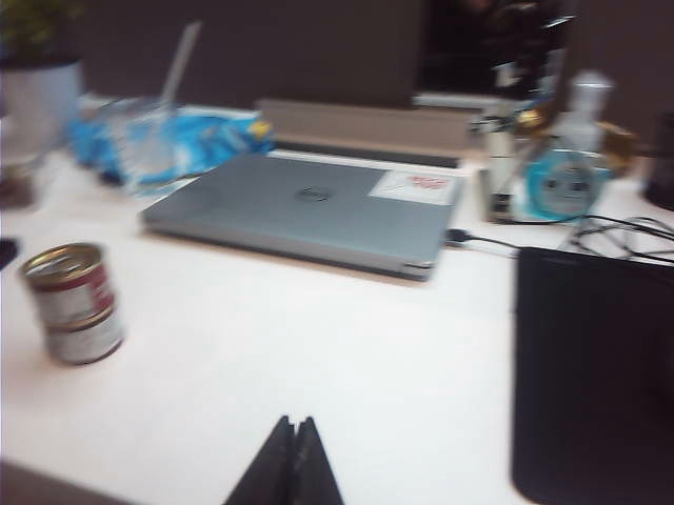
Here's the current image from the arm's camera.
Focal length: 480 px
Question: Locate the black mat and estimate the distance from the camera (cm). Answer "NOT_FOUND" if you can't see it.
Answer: 595,368, 34 cm

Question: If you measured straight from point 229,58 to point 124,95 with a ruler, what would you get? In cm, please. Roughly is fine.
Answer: 27 cm.

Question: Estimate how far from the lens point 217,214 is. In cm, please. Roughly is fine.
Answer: 52 cm.

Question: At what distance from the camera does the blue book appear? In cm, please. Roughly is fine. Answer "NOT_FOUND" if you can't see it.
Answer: NOT_FOUND

